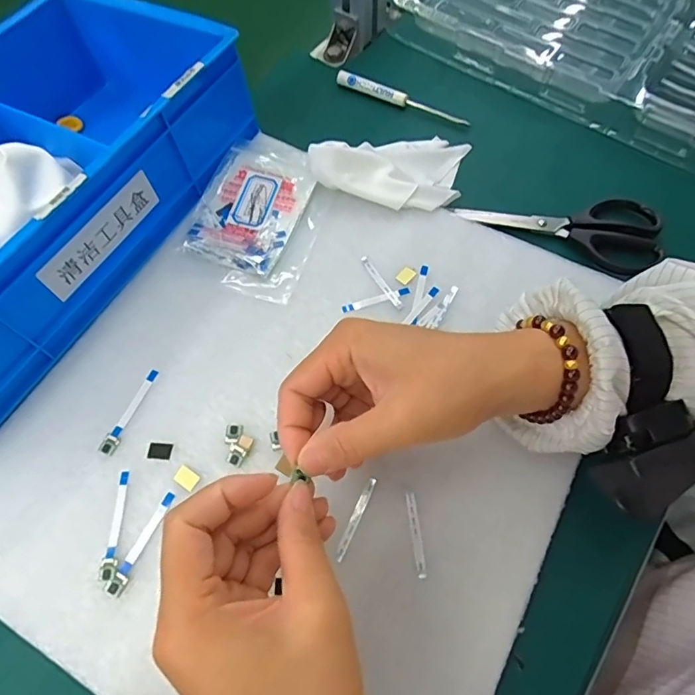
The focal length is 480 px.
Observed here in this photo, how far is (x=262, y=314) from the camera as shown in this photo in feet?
1.130

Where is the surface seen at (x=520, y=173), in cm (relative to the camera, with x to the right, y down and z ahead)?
(14.9, -15.0, 41.6)

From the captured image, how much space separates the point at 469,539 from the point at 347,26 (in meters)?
0.466

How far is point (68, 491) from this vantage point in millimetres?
296

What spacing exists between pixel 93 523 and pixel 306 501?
145 millimetres

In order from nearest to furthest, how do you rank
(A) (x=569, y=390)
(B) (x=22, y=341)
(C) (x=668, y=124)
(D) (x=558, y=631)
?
(A) (x=569, y=390) < (D) (x=558, y=631) < (B) (x=22, y=341) < (C) (x=668, y=124)

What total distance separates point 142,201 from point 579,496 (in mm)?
351

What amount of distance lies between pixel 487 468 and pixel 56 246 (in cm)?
30.0

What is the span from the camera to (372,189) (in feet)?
1.238

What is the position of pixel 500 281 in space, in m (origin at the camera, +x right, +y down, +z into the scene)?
(0.113, -0.049, 0.357)

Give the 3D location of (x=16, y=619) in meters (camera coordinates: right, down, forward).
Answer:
(-0.182, 0.150, 0.266)

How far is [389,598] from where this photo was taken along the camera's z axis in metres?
0.269

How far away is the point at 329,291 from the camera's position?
353mm

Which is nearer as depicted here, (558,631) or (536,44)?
(558,631)

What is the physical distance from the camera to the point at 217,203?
1.251 ft

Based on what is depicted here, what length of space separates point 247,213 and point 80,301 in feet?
0.443

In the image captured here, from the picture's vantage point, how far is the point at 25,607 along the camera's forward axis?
0.269 metres

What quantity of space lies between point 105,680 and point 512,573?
8.90 inches

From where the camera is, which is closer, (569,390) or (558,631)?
(569,390)

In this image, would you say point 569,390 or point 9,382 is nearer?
point 569,390

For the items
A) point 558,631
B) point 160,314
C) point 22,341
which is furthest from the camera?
point 160,314

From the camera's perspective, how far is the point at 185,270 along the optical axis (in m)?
0.362

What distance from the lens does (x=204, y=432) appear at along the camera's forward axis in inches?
12.19
